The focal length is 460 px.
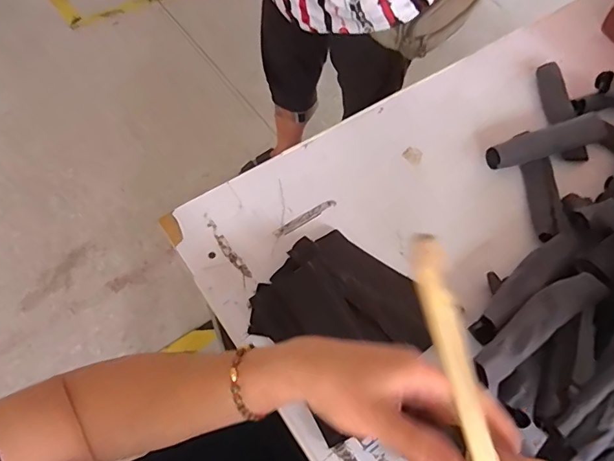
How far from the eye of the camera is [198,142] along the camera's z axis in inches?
83.48

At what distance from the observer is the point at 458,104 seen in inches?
23.69

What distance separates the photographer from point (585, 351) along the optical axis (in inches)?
18.41

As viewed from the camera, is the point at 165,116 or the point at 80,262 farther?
the point at 165,116

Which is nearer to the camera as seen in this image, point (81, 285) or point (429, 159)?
point (429, 159)

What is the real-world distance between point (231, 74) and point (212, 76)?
0.286 ft

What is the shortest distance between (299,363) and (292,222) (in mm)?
222

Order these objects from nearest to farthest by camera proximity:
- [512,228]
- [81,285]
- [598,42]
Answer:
[512,228] < [598,42] < [81,285]

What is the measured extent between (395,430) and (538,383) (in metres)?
0.180

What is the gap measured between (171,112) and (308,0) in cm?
156.4

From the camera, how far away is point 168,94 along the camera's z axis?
2072mm

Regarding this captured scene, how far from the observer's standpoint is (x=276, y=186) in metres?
0.529

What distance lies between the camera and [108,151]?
208.0 cm

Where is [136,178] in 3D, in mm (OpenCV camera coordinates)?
(-805, -246, 2145)

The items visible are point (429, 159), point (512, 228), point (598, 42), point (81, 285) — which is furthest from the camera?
point (81, 285)

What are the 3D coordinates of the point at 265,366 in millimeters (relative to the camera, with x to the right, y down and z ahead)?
(-29, 96, 321)

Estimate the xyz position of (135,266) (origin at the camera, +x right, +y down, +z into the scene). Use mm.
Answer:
(-497, 104, 1314)

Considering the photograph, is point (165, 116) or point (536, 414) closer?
point (536, 414)

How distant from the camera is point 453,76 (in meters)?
0.630

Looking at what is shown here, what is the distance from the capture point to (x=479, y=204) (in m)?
0.532

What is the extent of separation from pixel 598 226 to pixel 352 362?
1.099 feet

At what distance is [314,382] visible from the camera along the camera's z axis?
30.0cm

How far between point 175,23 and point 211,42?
0.168 m
